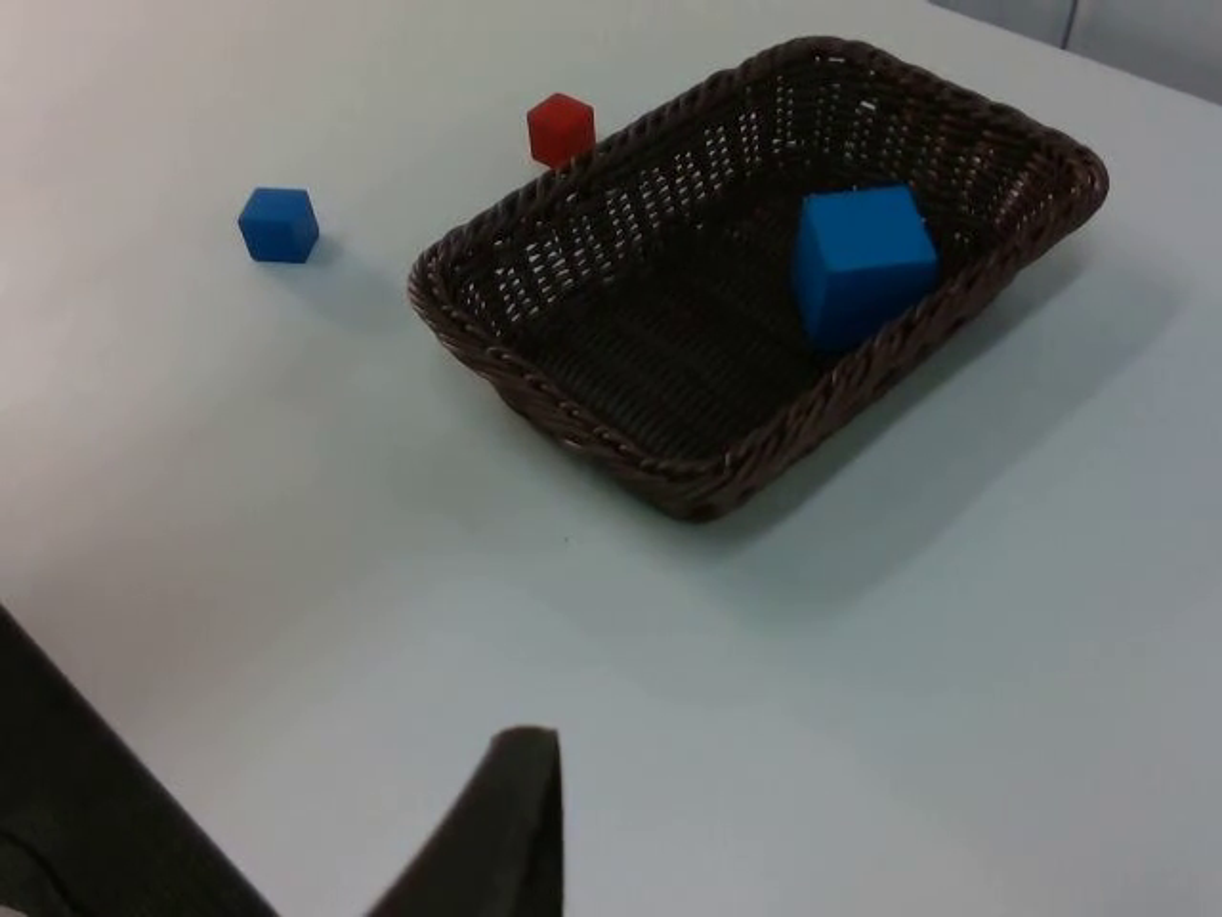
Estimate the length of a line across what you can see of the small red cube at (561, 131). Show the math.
Physical size ≈ 3.8 cm
Edge pixels: (527, 131), (594, 131)
Apparent size = 594 − 527 = 67 px
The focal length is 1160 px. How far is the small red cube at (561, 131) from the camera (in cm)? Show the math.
Depth = focal length × physical size / apparent size = 1160 × 3.8 / 67 = 65.8 cm
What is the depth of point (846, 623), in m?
0.461
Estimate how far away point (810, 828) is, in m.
0.406
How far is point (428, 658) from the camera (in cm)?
46.0
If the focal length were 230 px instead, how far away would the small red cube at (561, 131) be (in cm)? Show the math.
Depth = focal length × physical size / apparent size = 230 × 3.8 / 67 = 13.0 cm
